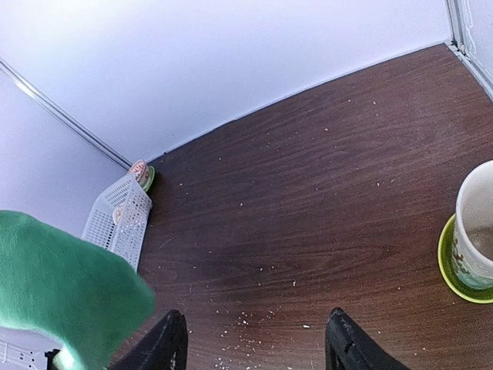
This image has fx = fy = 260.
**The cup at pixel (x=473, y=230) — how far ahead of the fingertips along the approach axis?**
4.6 in

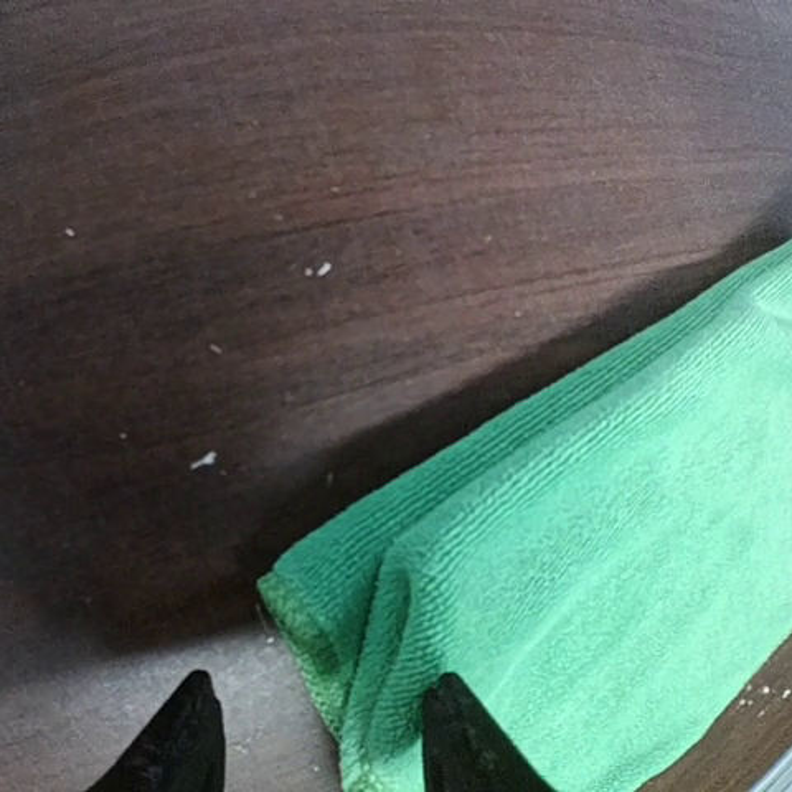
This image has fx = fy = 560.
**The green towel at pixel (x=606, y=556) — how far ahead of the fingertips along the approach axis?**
1.5 in

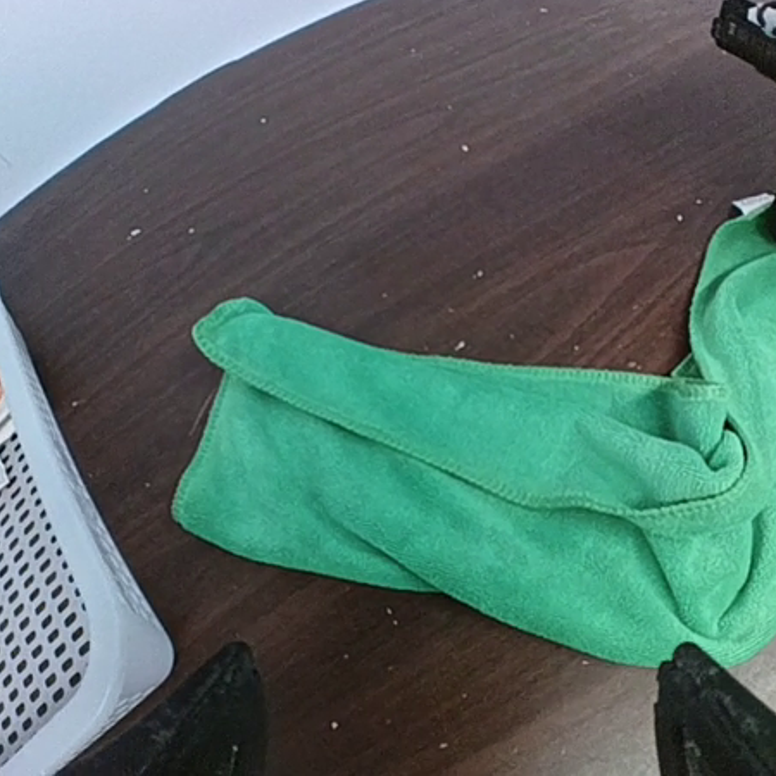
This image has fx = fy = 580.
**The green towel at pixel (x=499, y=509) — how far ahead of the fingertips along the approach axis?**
5.6 in

